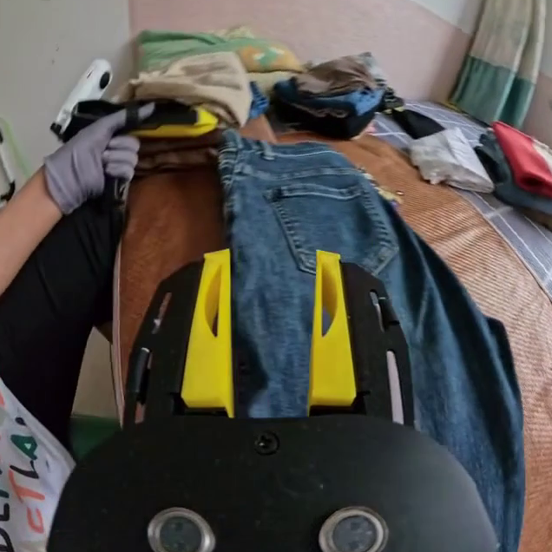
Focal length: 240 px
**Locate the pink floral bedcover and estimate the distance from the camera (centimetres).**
can't see any pink floral bedcover

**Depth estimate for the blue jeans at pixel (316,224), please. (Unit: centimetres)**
44 cm

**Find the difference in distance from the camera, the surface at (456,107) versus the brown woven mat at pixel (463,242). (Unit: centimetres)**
109 cm

